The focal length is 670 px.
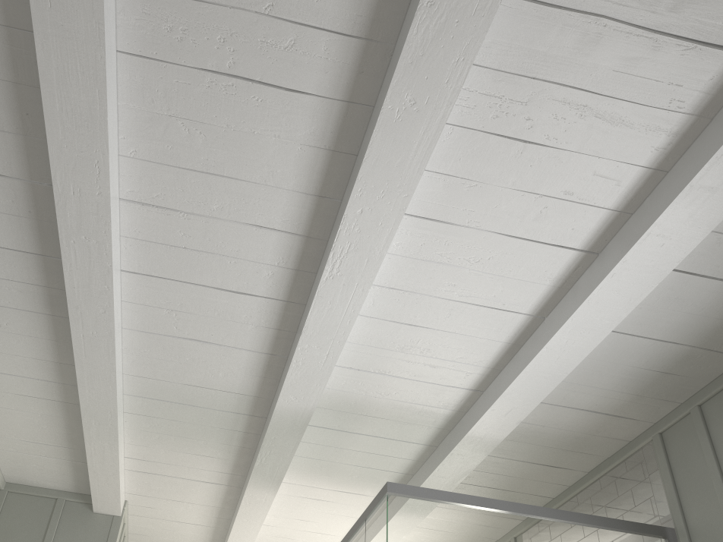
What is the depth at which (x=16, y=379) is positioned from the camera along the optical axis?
2.97 m

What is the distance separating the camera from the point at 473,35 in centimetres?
154

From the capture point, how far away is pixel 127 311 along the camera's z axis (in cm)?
254

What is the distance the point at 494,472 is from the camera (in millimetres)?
3510

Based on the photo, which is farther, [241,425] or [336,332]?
[241,425]

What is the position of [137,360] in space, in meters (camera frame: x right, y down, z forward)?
(-0.96, 0.38, 2.81)

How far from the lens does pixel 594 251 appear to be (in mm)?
2217

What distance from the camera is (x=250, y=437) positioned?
3326 mm

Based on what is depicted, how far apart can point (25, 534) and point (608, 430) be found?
10.8 ft

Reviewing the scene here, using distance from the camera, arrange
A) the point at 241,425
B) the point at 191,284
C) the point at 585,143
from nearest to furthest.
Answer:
the point at 585,143 < the point at 191,284 < the point at 241,425

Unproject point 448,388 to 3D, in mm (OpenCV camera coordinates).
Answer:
(367, 500, 2889)

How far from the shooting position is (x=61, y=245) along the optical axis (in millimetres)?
2114

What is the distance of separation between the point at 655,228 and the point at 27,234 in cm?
199

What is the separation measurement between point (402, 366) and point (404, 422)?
1.60ft

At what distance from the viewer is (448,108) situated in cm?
169

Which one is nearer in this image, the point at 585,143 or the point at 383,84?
the point at 383,84

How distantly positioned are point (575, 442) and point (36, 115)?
2670 mm

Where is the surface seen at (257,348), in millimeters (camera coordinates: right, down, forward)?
(-423, 314, 2705)

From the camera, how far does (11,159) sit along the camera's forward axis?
1.97 meters

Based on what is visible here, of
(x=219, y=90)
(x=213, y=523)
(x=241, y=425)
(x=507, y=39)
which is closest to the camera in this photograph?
(x=507, y=39)

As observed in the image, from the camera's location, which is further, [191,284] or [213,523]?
[213,523]

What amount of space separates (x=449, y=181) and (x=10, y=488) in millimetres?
3461

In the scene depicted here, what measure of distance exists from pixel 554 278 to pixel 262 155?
1.07 metres
